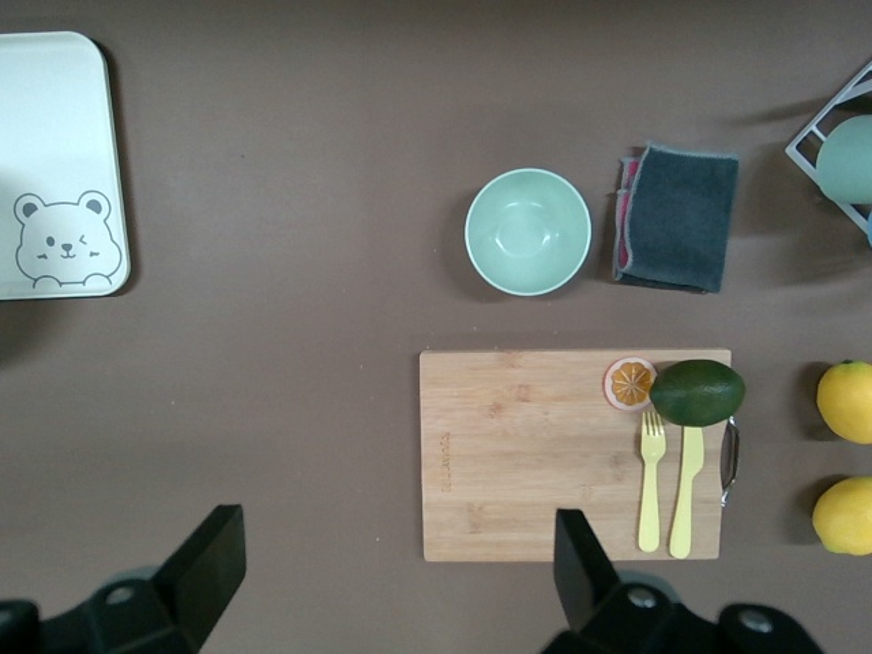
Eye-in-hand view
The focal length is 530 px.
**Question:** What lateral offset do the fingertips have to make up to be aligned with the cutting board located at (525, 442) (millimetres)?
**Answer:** Roughly 107mm to the right for the cutting board located at (525, 442).

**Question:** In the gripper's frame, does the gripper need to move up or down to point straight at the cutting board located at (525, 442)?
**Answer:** For pointing at the cutting board located at (525, 442), the required vertical shift in the end effector's frame is down.

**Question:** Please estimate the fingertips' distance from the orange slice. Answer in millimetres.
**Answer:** approx 444mm

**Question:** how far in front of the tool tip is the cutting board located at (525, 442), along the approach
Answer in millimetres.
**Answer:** Close to 397mm.

